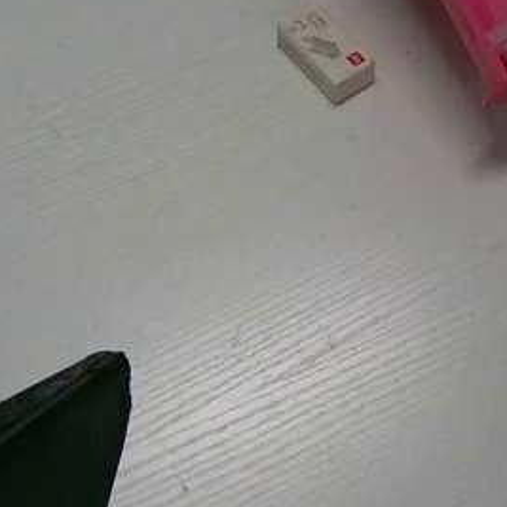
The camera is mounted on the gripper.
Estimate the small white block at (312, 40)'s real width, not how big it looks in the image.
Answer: Looks like 1.3 in.
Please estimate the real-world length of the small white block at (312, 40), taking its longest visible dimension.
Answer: Somewhere around 2.2 in.
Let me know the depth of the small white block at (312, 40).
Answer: I'd say 16.7 in.
